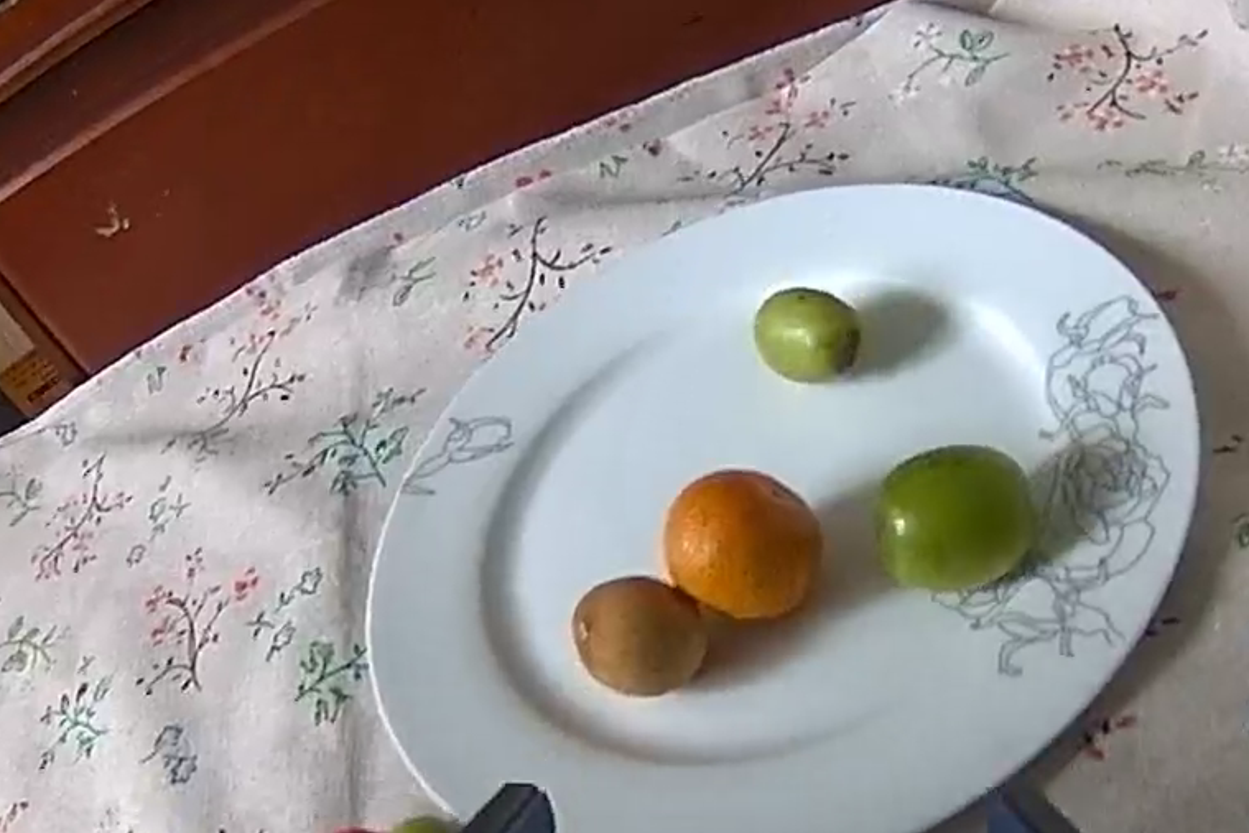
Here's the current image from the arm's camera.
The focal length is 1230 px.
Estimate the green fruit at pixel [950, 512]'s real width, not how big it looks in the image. Approximately 3.2 cm
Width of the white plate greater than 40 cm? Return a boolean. False
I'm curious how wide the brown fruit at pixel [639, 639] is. Approximately 2.8 cm
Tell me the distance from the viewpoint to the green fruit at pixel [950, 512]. Approximately 23.8 cm
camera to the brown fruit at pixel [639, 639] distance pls Approximately 24.9 cm
